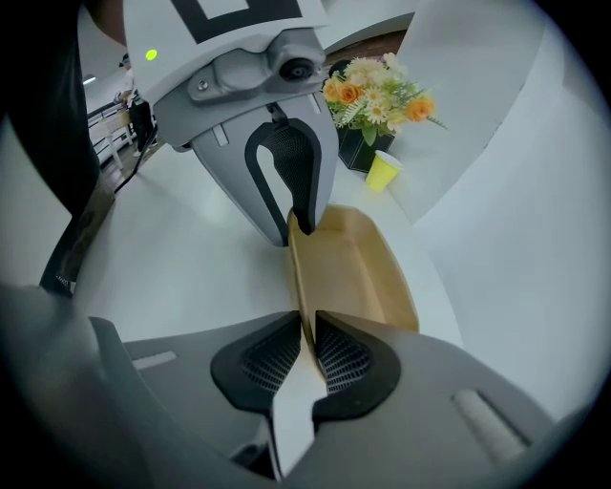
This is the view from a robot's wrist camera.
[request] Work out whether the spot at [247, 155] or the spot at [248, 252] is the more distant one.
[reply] The spot at [248, 252].
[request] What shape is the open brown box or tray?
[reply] It is roughly rectangular with angled corners.
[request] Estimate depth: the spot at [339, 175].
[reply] 31.1 centimeters.
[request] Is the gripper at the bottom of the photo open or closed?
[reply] It is nearly closed, with its fingertips pinching the edge of something.
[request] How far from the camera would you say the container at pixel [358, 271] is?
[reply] 17.4 centimeters.
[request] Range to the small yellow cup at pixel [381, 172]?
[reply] 27.5 centimeters.
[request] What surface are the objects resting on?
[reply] A white tabletop
